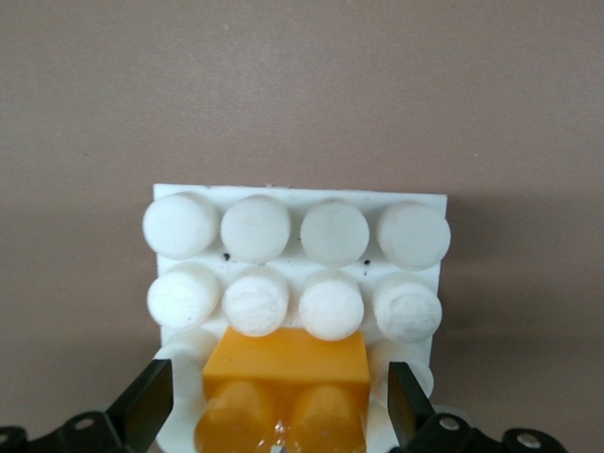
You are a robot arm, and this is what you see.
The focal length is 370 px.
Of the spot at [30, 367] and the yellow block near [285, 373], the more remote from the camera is the spot at [30, 367].
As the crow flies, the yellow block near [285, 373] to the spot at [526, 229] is 123 mm.
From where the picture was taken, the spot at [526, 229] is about 164 mm away.
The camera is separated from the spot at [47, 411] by 192 mm.
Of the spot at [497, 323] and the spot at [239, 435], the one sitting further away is the spot at [497, 323].
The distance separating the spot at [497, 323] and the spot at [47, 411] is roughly 235 mm.
